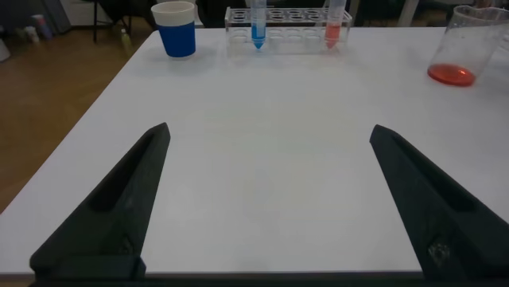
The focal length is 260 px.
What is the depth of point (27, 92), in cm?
180.7
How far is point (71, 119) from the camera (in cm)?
157.6
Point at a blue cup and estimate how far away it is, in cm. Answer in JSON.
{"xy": [173, 13], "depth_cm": 43.6}
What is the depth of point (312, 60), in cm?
49.7
